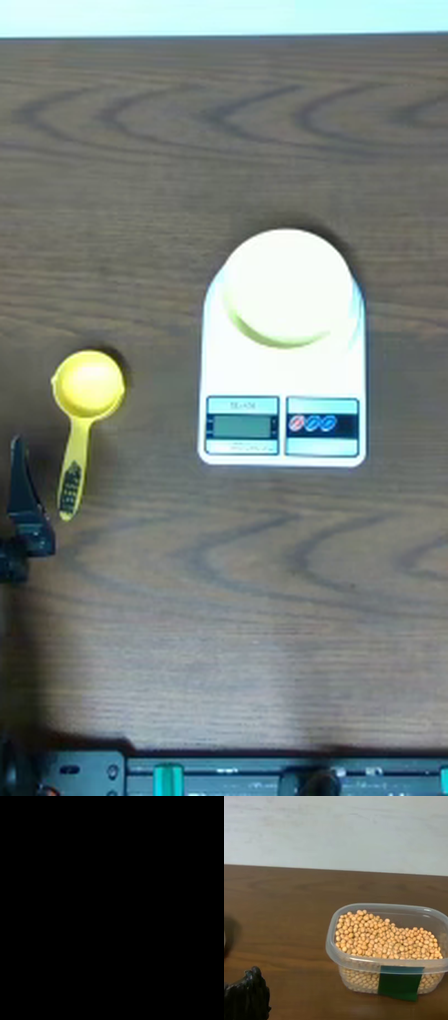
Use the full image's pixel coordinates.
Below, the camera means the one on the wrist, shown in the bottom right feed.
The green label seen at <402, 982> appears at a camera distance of 258 millimeters.
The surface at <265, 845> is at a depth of 615 millimeters.
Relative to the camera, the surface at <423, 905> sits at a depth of 470 millimeters.
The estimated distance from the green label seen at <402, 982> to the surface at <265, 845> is 494 millimeters.
